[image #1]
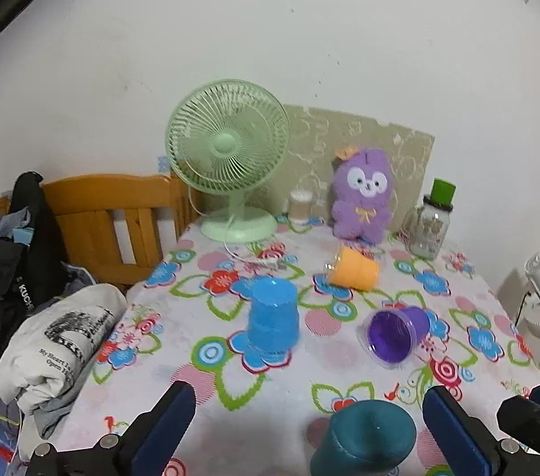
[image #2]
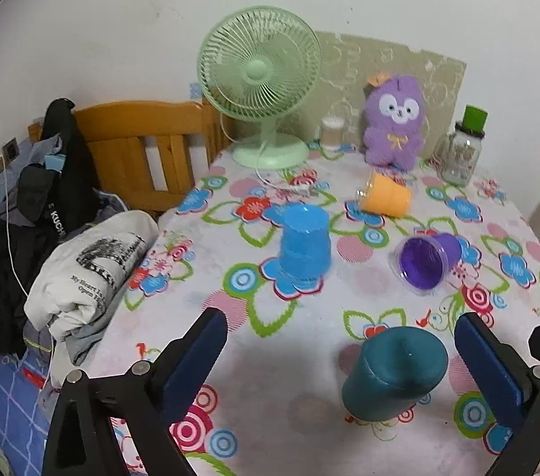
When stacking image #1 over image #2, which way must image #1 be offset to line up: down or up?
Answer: up
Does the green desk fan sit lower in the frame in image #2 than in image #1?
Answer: no
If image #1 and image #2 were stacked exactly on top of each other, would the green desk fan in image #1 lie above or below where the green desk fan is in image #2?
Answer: below
